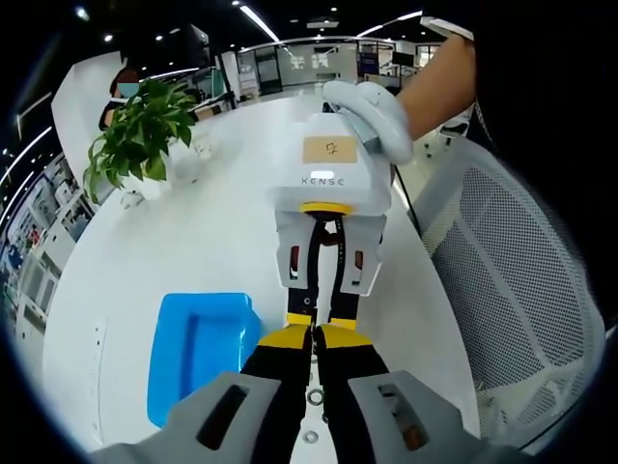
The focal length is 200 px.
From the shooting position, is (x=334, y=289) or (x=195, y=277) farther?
(x=195, y=277)

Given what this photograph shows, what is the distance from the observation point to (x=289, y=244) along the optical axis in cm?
16.0

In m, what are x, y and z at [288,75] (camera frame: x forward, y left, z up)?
(4.416, 0.693, 4.379)

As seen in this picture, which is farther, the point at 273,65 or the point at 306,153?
the point at 273,65

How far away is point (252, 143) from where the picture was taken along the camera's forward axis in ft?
2.07

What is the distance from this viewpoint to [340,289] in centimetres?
15.3

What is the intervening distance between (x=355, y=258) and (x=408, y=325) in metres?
0.12

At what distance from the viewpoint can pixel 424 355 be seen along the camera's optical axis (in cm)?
17.0

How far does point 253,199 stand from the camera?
393 millimetres

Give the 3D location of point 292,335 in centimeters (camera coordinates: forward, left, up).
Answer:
(9.9, 1.1, -5.4)

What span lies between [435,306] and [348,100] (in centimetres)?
23.8

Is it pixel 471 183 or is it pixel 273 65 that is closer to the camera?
pixel 471 183

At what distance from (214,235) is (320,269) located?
0.20 metres

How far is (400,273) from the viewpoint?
0.811 feet

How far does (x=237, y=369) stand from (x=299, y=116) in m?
0.94

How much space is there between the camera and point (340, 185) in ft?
0.28

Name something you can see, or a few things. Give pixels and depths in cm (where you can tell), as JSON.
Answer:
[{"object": "container", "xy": [198, 353], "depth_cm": 18.9}, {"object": "mesh chair", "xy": [521, 291]}, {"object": "washer", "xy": [314, 394], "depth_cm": 15.8}]

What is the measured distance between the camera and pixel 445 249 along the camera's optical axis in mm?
285
